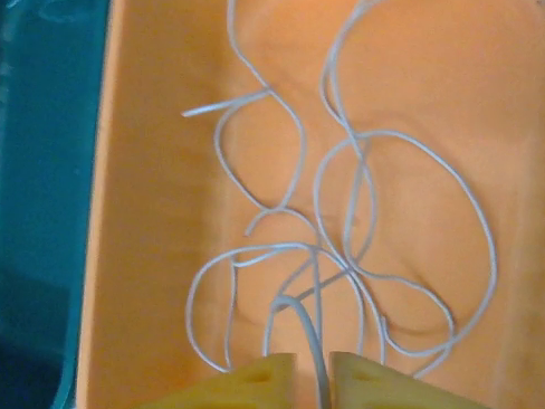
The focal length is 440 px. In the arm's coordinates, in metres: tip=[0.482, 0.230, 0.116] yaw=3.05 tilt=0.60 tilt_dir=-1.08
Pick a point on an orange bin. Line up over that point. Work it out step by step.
Orange bin: at (526, 92)
Where the gripper would land: (393, 305)
Gap right in the image ≈ 0.051 m
Gap up in the image ≈ 0.083 m
Image right, in the arm's axes = (cos(yaw), sin(yaw)) = (cos(3.05), sin(3.05)) = (-0.996, 0.091)
Image up, in the arm's axes = (-sin(yaw), cos(yaw)) = (-0.091, -0.996)
Move = gap right × image right + gap up × image up = 0.051 × (-0.996, 0.091) + 0.083 × (-0.091, -0.996) = (-0.058, -0.078) m
Goal = tip + move = (0.482, 0.230) + (-0.058, -0.078) = (0.424, 0.152) m
Distance to move = √((-0.058)² + (-0.078)²) = 0.097 m
Lined up before moving (within 0.02 m)? 0.097 ≥ 0.02, so no
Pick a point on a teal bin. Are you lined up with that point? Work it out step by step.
Teal bin: at (30, 8)
Where the gripper would land: (393, 305)
Gap right in the image ≈ -0.214 m
Gap up in the image ≈ 0.162 m
Image right, in the arm's axes = (cos(yaw), sin(yaw)) = (cos(3.05), sin(3.05)) = (-0.996, 0.091)
Image up, in the arm's axes = (-sin(yaw), cos(yaw)) = (-0.091, -0.996)
Move = gap right × image right + gap up × image up = -0.214 × (-0.996, 0.091) + 0.162 × (-0.091, -0.996) = (0.198, -0.181) m
Goal = tip + move = (0.482, 0.230) + (0.198, -0.181) = (0.680, 0.049) m
Distance to move = √(0.198² + (-0.181)²) = 0.268 m
Lined up (within 0.02 m)? 0.268 ≥ 0.02, so no
